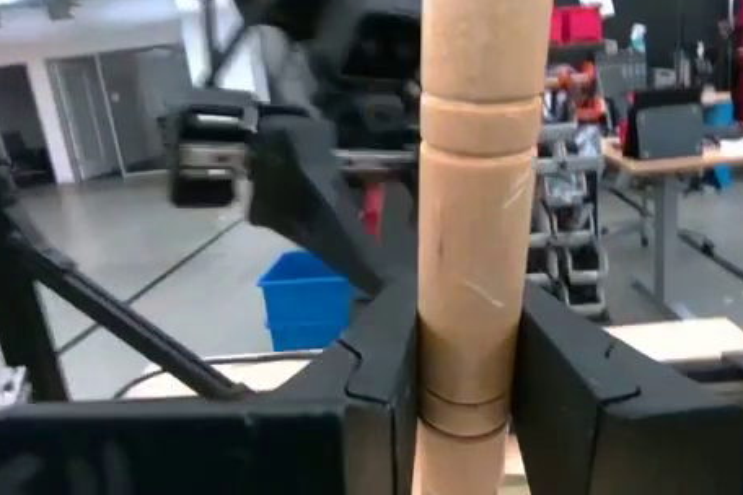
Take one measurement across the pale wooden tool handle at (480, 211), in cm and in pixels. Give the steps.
Physical size ≈ 1.6 cm
Edges: (418, 209), (529, 213)
Size in the image = √((529 − 418)² + (213 − 209)²) = 111 px
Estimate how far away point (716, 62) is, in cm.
440.0
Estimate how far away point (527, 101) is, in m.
0.069
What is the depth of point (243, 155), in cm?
22.9
